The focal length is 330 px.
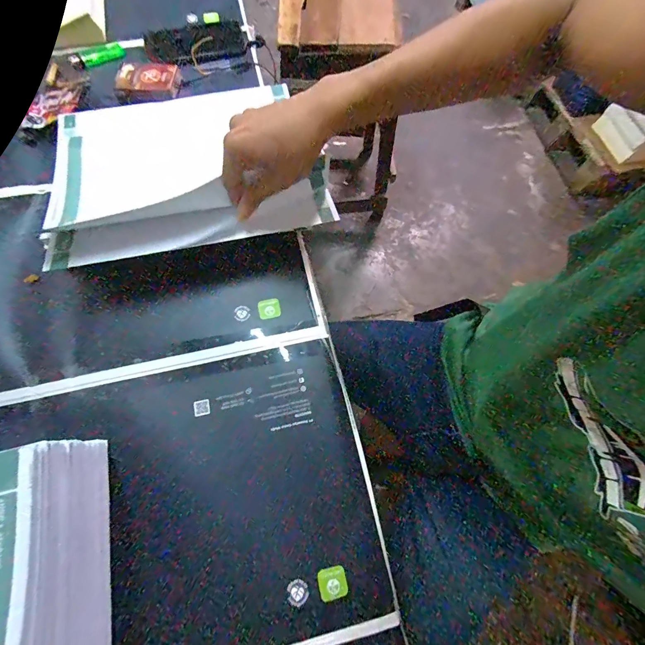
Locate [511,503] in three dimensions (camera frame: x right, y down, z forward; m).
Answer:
(0.203, 0.195, 0.351)

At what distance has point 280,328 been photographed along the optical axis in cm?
38.7

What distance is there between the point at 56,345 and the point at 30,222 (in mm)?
184

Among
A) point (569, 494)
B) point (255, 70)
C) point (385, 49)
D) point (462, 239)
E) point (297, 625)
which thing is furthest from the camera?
point (462, 239)

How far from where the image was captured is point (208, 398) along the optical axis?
358 millimetres

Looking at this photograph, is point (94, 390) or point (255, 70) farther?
point (255, 70)

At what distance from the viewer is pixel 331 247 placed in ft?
4.32

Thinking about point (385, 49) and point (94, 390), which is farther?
point (385, 49)

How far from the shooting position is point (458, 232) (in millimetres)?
1389

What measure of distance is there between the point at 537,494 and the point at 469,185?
1.38 m

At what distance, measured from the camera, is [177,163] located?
0.47 metres

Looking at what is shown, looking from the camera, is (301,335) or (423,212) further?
(423,212)

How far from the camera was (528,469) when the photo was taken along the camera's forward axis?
36.8 cm

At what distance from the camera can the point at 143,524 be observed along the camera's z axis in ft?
1.03

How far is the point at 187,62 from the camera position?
1.725ft

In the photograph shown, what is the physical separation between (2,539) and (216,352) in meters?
0.21

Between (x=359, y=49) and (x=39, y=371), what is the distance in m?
0.92

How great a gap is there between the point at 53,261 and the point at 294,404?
293mm

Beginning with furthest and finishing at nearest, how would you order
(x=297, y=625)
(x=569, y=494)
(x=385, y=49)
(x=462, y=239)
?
1. (x=462, y=239)
2. (x=385, y=49)
3. (x=569, y=494)
4. (x=297, y=625)

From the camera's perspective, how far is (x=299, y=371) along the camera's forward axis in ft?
1.21

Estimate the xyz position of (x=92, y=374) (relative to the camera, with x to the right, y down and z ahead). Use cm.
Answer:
(-25.6, 5.8, 36.3)

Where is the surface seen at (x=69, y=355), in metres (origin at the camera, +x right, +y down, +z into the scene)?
(-0.290, 0.038, 0.374)

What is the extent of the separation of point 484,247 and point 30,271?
4.744 feet
